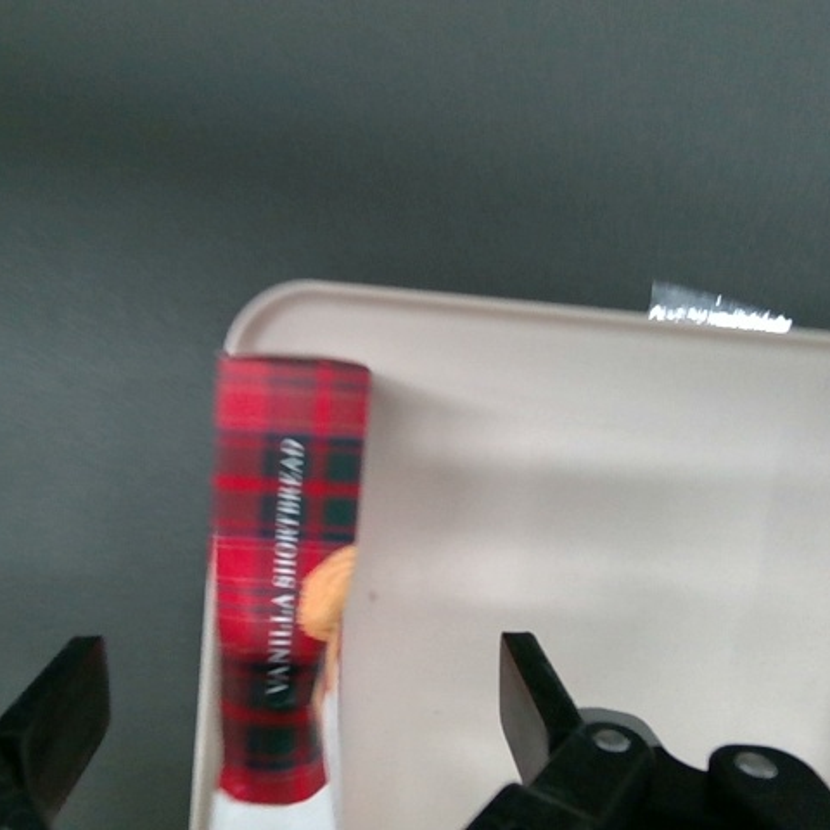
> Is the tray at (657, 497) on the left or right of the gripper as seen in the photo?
right
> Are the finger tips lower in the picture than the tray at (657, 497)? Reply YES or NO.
YES
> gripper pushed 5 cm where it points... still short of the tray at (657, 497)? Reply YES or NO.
YES
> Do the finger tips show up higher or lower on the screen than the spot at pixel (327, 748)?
higher
